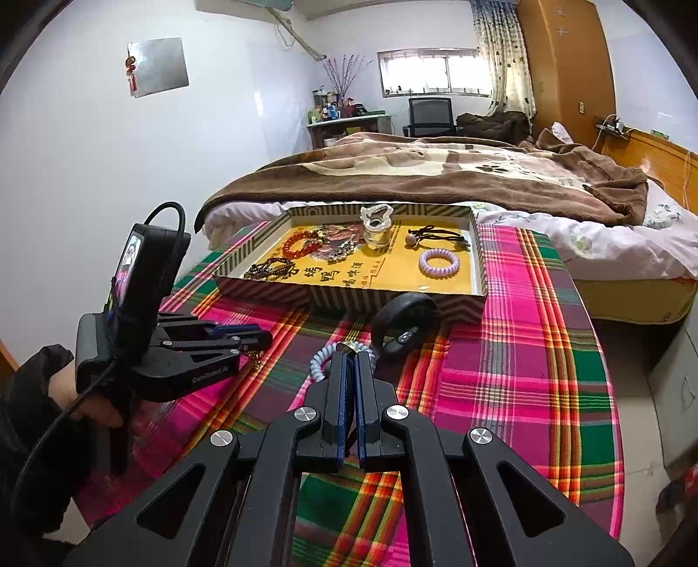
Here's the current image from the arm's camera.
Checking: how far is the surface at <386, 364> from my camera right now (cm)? 22.0 centimetres
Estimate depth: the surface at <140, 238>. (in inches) 4.9 inches
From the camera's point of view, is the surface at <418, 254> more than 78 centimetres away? no
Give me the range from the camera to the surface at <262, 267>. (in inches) 14.0 inches
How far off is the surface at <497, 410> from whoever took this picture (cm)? 16.3 centimetres
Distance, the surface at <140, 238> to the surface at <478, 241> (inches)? 13.1 inches
